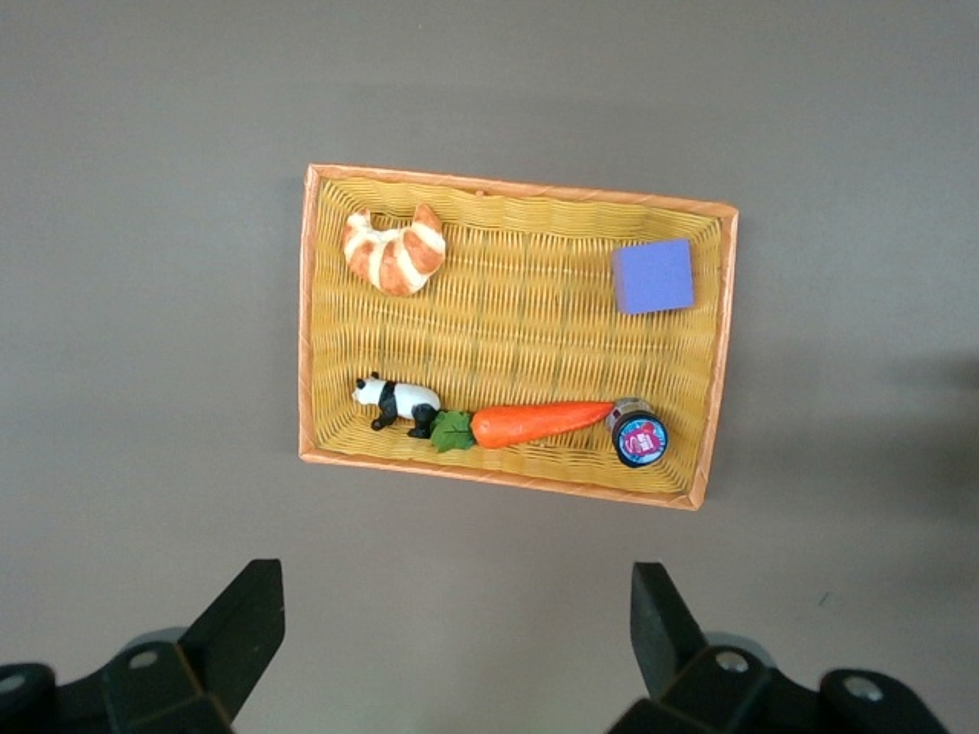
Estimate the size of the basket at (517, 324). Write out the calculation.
Physical size ~ 39.7 cm
Opposite edges: (301, 310), (725, 358)
Size in the image = sqrt((725 - 301)**2 + (358 - 310)**2) = 427 px
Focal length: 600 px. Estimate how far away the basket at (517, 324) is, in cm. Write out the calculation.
Depth = focal length * physical size / size in the image = 600 * 39.7 / 427 = 55.8 cm
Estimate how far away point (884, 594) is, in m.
0.620
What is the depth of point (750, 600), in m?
0.631
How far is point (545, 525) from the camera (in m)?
0.635
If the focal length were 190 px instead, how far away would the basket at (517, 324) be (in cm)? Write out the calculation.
Depth = focal length * physical size / size in the image = 190 * 39.7 / 427 = 17.7 cm
